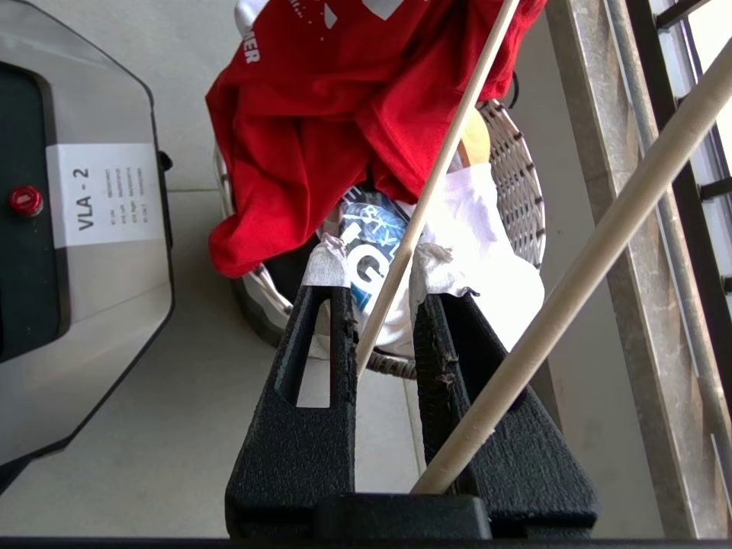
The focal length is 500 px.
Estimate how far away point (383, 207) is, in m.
0.475
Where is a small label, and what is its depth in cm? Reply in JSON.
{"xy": [104, 176], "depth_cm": 48.9}
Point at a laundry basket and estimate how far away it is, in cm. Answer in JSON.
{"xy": [266, 296], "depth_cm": 43.5}
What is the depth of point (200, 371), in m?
0.721
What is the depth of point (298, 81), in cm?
40.5
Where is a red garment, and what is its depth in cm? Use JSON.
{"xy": [334, 97], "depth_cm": 40.3}
